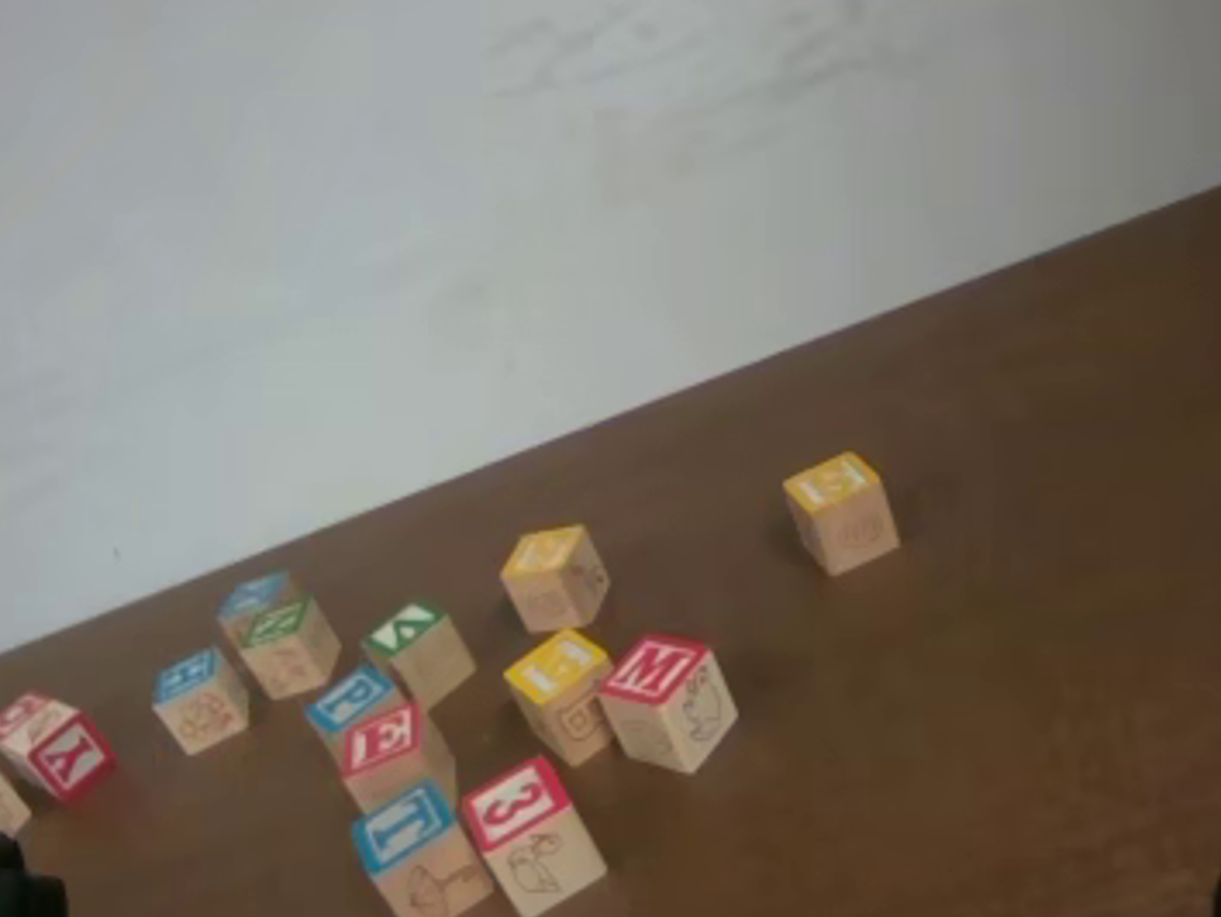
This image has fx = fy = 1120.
In a 1x2 grid whose cells are indexed by increasing x, which cell contains the block located at (x=422, y=863), column 1 or column 0?
Column 0
Which way, left or right, should the block located at (x=422, y=863) be pushed, as seen from the camera, to bring it to the middle of the picture?
Right
